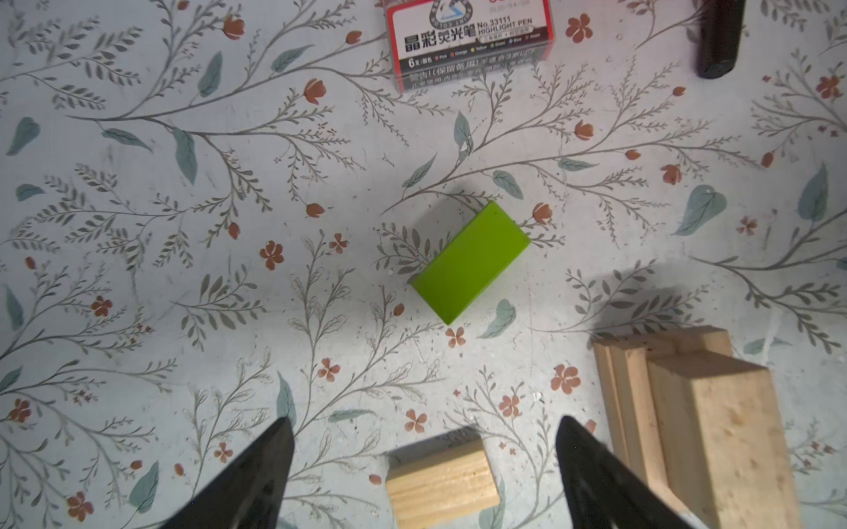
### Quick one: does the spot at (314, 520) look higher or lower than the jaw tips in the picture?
lower

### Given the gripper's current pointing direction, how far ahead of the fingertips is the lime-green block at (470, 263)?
about 3.1 in

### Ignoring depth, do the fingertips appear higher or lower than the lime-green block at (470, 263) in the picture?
lower

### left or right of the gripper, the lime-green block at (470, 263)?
right

